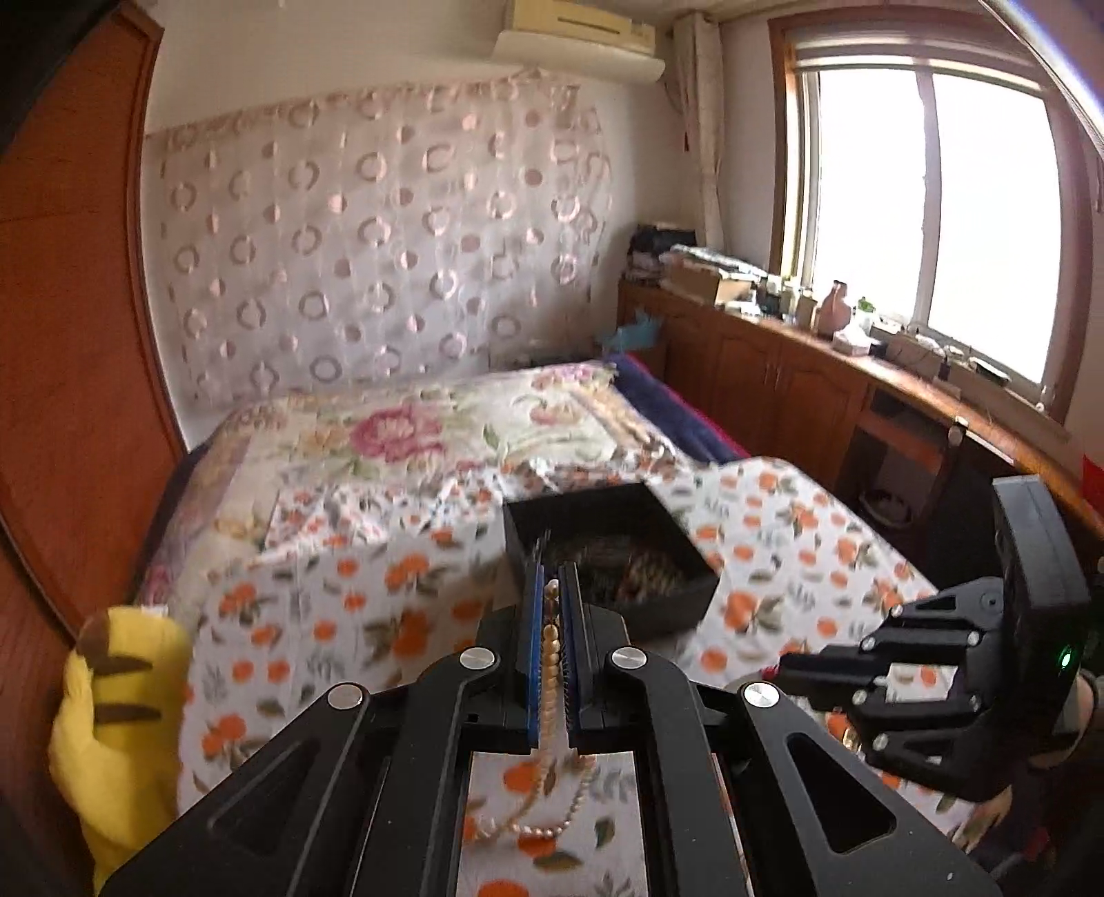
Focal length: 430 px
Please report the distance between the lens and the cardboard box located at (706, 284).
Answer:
164.3 centimetres
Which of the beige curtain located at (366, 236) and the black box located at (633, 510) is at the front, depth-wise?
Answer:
the black box
